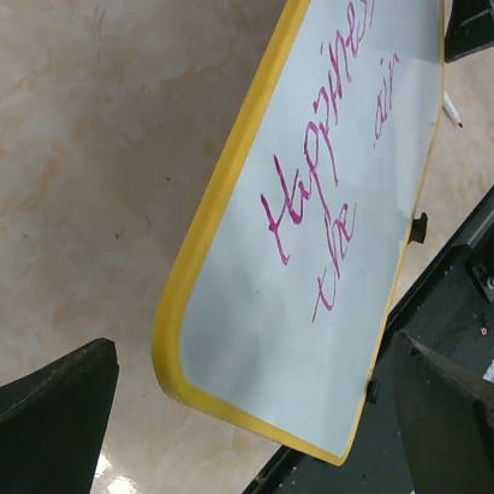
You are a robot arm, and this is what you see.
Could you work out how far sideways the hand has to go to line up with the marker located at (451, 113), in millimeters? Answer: Roughly 208 millimeters to the right.
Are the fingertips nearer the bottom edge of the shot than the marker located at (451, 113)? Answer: Yes.
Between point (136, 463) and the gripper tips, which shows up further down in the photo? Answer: In the photo, point (136, 463) appears further down.
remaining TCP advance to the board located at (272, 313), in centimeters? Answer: Close to 2.6 centimeters.
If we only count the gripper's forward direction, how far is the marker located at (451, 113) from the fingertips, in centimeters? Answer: That'd be 37.4 centimeters.
